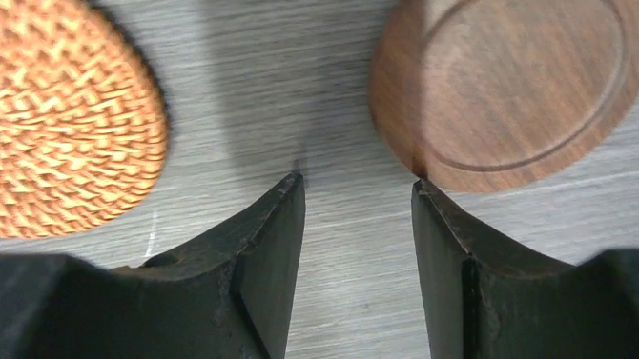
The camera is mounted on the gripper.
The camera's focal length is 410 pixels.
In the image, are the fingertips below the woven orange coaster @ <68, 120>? Yes
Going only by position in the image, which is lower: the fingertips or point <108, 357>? Point <108, 357>
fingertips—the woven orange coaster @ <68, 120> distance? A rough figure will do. Approximately 9 cm
